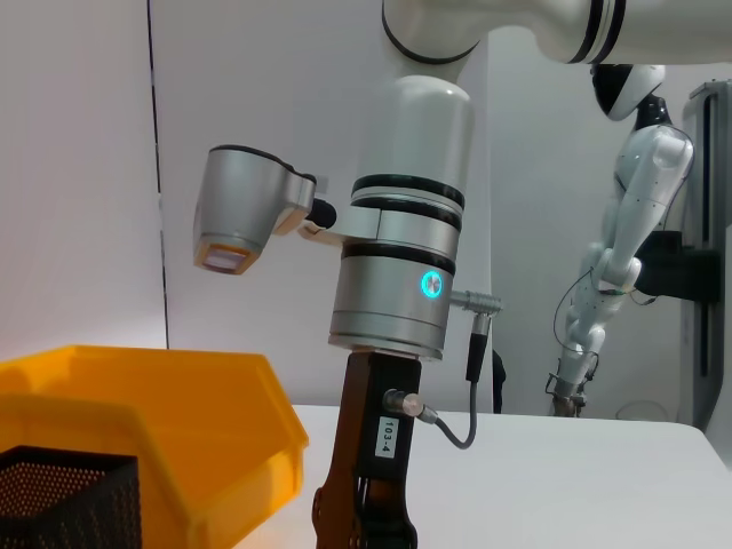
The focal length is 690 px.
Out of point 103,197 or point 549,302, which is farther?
point 549,302

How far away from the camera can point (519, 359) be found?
2.702 meters

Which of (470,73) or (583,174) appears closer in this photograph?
(470,73)

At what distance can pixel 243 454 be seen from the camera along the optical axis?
0.498 m

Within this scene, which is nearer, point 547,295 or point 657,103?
point 657,103

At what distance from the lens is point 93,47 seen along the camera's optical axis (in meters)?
0.736

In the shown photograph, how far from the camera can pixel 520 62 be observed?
2586mm

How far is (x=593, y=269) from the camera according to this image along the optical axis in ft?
6.123

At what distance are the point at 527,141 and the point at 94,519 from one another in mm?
2520

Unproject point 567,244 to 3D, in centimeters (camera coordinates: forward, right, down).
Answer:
(265.3, 79.4, -12.6)

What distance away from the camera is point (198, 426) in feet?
1.712

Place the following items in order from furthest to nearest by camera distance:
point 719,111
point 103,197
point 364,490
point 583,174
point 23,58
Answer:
point 583,174 > point 719,111 > point 103,197 > point 23,58 > point 364,490

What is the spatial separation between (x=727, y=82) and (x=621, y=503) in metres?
1.619

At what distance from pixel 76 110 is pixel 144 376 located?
319mm

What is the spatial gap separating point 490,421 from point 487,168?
0.286m

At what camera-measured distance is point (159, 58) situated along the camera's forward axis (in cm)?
84.7

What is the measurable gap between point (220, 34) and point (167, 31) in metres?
0.066

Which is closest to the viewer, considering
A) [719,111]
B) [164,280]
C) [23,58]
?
[23,58]

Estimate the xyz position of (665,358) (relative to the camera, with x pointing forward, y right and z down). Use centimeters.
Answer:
(251.8, 109.8, 29.1)

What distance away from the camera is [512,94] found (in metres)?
2.606

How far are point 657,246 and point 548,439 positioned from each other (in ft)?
4.540

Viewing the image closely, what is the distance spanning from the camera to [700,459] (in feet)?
1.961

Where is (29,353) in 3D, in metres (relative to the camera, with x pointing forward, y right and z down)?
(0.639, -0.299, 0.070)
